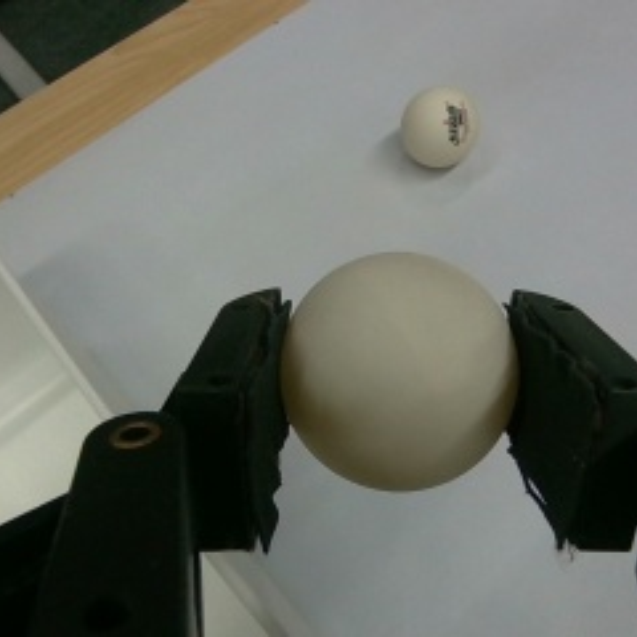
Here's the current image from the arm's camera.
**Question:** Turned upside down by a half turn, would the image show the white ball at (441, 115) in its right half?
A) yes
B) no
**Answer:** B) no

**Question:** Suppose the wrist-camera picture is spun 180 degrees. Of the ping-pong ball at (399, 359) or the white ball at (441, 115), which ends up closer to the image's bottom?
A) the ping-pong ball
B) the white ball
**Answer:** B) the white ball

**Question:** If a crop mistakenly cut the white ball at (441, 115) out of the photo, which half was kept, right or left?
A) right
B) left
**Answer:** B) left

